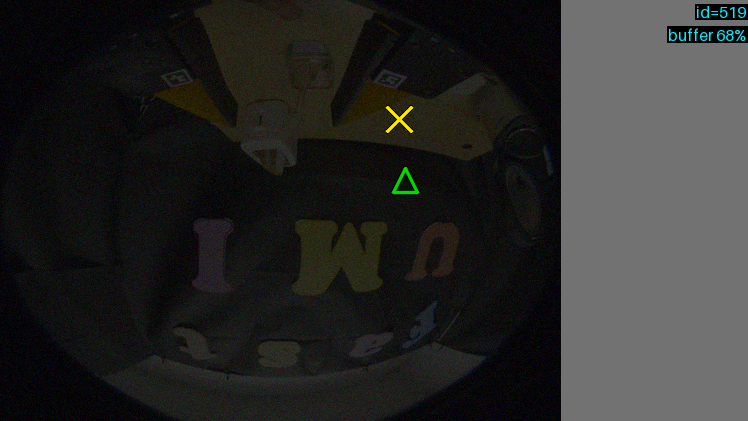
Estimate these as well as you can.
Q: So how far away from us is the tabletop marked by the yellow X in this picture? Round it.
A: 46cm
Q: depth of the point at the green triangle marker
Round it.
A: 64cm
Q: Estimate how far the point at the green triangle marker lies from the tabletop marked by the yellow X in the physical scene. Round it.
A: 29cm
